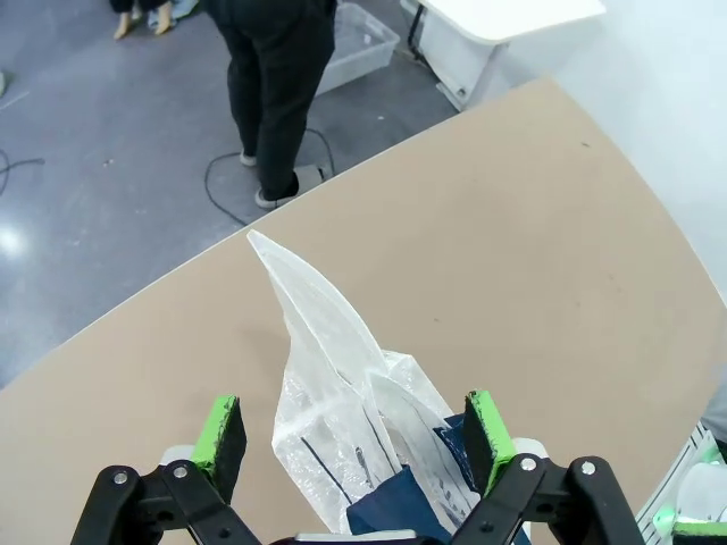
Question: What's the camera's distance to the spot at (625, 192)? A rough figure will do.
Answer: About 54 centimetres from the camera.

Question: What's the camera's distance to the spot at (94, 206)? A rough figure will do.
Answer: About 141 centimetres from the camera.

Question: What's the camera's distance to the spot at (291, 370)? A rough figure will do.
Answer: About 39 centimetres from the camera.

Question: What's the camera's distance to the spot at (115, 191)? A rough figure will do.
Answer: About 144 centimetres from the camera.

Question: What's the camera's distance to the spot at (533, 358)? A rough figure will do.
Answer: About 44 centimetres from the camera.

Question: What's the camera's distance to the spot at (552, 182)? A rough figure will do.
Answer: About 53 centimetres from the camera.

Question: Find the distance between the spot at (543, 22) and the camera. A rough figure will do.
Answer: It's about 67 centimetres away.

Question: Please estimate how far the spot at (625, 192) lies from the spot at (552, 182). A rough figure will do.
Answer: Just about 15 centimetres.

